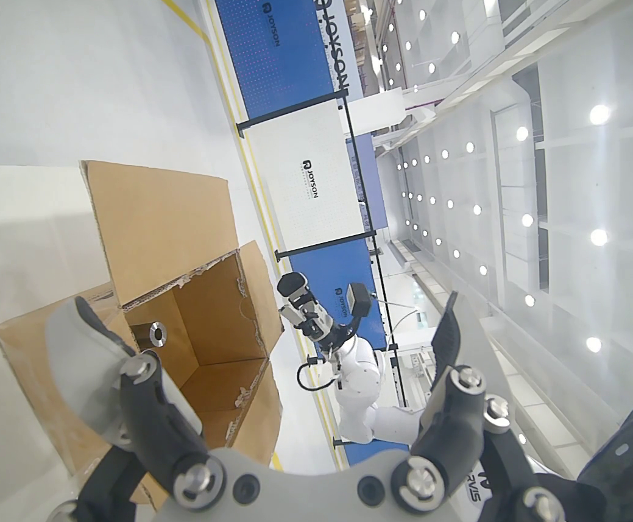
**Question:** Compute the depth of the point at (613,230) in camera coordinates. Round it. Don't use digits.
**Answer:** Three hundred eighty-nine centimetres

**Question:** Need depth of the point at (226,136) from the camera. Round it. Don't use digits.
**Answer:** Two hundred seventy-six centimetres

**Question:** what is distance of the point at (507,354) to the camera
Round it. Don't use digits.
**Answer:** Six hundred seven centimetres

**Question:** Which lies at the greater depth: the point at (580,192) or the point at (123,248)?
**Answer:** The point at (580,192)

**Question:** Need the farther of the point at (231,152) and the point at (570,20) from the camera.
**Answer:** The point at (570,20)

**Question:** For the log: distance between the point at (123,248) and the point at (226,136)? Round it. Don't use digits.
**Answer:** Two hundred eighty-five centimetres

